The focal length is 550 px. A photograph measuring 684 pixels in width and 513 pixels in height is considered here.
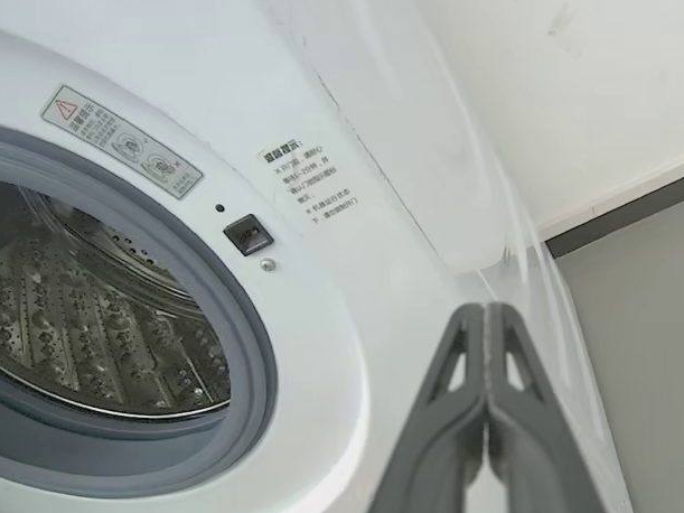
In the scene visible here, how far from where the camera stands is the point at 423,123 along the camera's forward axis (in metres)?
0.45

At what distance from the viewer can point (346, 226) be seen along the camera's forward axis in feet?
1.07

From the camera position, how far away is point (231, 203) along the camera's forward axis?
0.36 meters

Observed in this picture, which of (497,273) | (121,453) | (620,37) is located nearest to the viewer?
(497,273)

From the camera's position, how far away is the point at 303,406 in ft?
1.46

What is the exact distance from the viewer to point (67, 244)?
85.8cm

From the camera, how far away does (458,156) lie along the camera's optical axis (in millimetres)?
529

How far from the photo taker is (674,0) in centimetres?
74.0

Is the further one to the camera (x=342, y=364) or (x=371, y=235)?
(x=342, y=364)

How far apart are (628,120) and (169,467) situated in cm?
80.7

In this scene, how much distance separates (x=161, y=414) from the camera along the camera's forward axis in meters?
0.62

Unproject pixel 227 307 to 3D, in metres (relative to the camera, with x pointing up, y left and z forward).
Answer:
(-0.034, 0.074, 0.398)

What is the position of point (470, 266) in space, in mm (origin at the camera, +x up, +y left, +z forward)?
(-6, -88, 378)

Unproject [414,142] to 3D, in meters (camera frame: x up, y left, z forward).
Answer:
(0.082, -0.052, 0.400)

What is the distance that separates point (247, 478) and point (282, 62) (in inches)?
14.37

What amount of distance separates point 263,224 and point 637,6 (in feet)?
2.35

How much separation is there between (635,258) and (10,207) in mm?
890

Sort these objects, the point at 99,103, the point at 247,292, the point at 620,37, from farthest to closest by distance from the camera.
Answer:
the point at 620,37 > the point at 247,292 > the point at 99,103

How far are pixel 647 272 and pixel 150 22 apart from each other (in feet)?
2.55

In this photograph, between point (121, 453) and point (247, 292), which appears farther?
point (121, 453)

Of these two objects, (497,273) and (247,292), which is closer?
(247,292)

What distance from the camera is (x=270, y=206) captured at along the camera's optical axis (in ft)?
1.15

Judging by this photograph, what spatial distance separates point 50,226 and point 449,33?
62.3 centimetres
